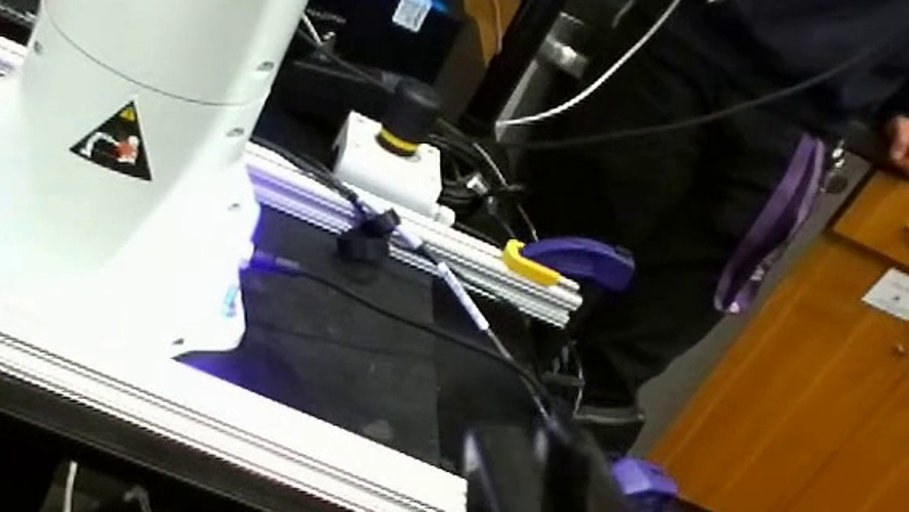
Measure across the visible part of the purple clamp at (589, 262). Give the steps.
Physical size ≈ 7.3 cm
Opposite edges: (530, 244), (634, 276)
Size in the image = √((634 − 530)² + (276 − 244)²) = 109 px
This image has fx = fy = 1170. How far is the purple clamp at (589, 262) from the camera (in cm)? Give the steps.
Distance from the camera = focal length × physical size ÷ size in the image = 1170 × 7.3 ÷ 109 = 78.4 cm
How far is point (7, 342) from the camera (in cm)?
52.7
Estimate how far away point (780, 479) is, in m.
2.208
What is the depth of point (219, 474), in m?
0.560
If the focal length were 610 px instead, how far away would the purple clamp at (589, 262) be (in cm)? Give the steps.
Distance from the camera = focal length × physical size ÷ size in the image = 610 × 7.3 ÷ 109 = 40.9 cm
